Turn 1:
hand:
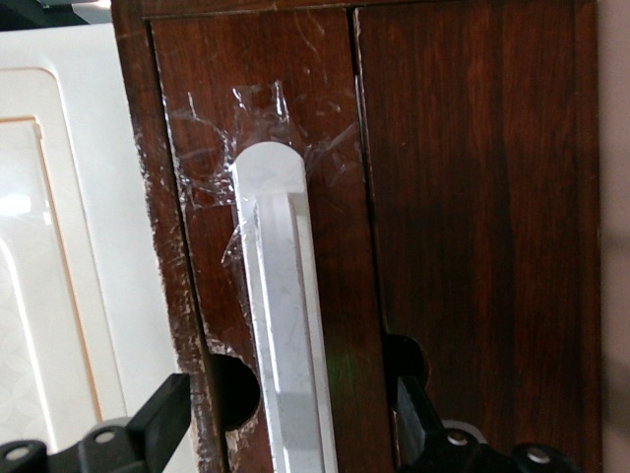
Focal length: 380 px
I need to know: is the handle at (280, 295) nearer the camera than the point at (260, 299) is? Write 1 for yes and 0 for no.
1
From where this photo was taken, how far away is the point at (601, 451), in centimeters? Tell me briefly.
Approximately 20.7 cm.
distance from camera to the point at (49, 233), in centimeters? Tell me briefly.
16.6 cm.
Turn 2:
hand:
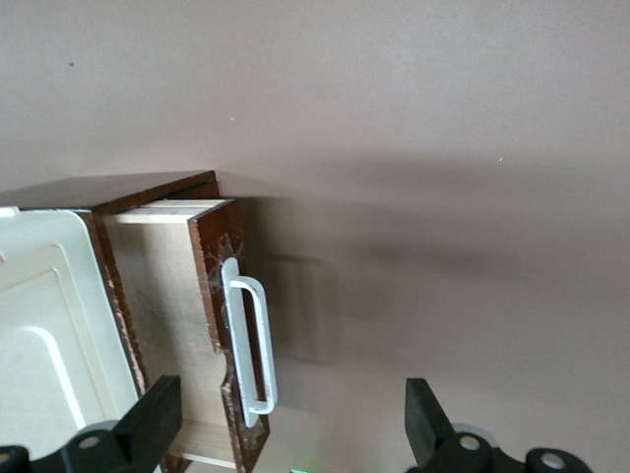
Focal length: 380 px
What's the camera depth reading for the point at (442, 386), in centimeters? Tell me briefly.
54.7 cm.
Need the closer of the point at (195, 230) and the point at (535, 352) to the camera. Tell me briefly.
The nearer one is the point at (195, 230).
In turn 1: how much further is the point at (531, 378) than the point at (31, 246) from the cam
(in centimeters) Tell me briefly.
The point at (531, 378) sits 2.6 cm further back.
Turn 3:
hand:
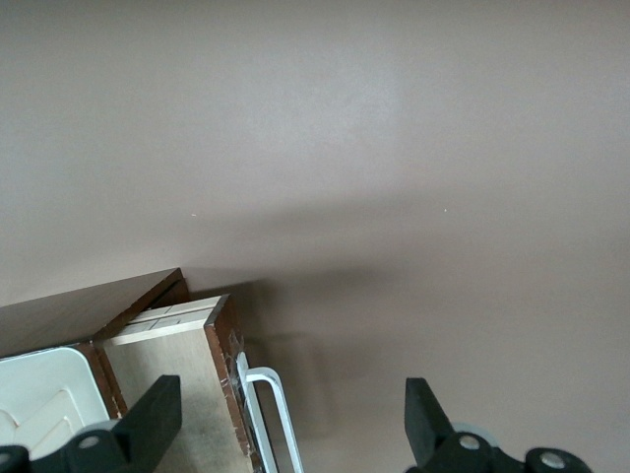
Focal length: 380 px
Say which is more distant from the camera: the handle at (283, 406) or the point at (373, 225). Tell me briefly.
The point at (373, 225) is the more distant one.
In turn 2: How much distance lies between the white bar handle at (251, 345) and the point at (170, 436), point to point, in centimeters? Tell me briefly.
Estimated: 29.3 cm.
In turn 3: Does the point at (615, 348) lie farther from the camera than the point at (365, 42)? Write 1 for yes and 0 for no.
1
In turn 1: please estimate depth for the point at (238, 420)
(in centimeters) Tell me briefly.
The point at (238, 420) sits about 18.4 cm away.
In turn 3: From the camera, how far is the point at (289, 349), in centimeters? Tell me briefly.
The camera is 55.2 cm from the point at (289, 349).
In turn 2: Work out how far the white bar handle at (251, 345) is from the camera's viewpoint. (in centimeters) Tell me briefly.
It's about 42.5 cm away.
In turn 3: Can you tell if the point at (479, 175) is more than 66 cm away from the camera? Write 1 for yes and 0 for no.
0
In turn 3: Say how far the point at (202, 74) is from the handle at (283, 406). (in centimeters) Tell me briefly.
About 39.4 cm.
